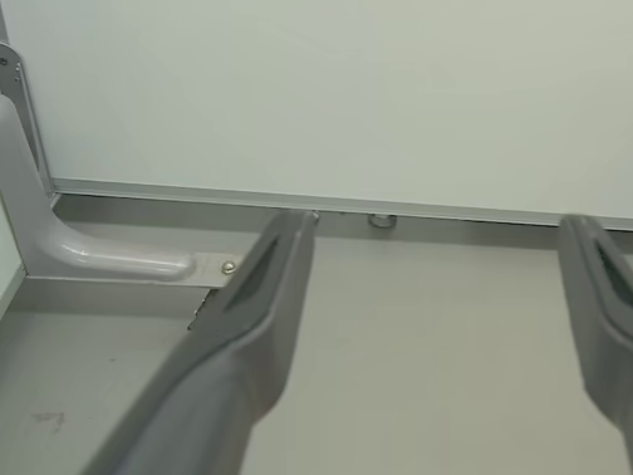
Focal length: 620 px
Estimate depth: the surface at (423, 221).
In camera coordinates, the surface at (423, 221) has a depth of 33.0 inches.

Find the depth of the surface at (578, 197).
The depth of the surface at (578, 197) is 28.3 inches.

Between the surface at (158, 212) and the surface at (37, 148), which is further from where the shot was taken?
Checking the surface at (37, 148) against the surface at (158, 212), the farther from the camera turns out to be the surface at (158, 212).

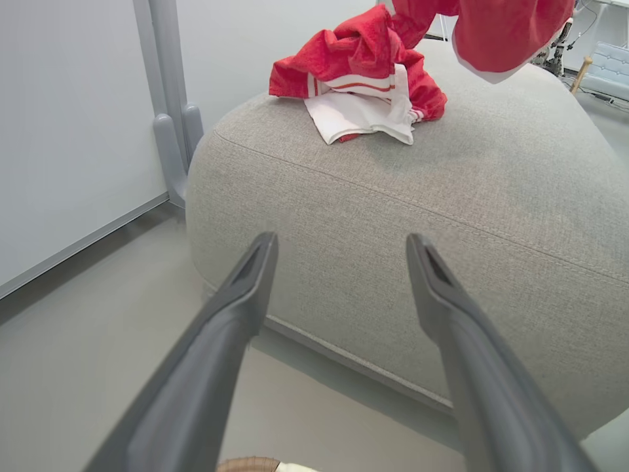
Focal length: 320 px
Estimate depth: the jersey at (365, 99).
In camera coordinates, the jersey at (365, 99) has a depth of 12.9 inches.

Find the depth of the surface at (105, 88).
The depth of the surface at (105, 88) is 19.0 inches.

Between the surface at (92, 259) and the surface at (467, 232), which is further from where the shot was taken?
Checking the surface at (467, 232) against the surface at (92, 259), the farther from the camera turns out to be the surface at (92, 259).

